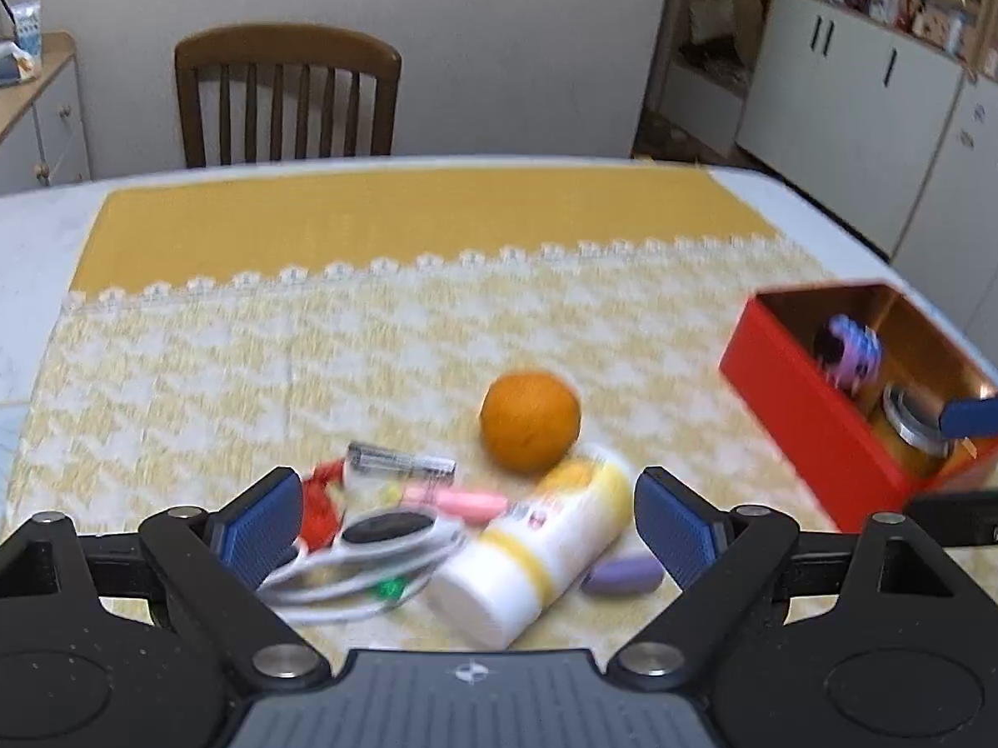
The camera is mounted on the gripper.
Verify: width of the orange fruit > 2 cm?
yes

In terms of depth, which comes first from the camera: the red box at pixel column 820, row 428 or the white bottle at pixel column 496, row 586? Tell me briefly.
That would be the white bottle.

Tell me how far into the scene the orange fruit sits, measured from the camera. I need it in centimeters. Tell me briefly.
It's about 31.2 cm away.

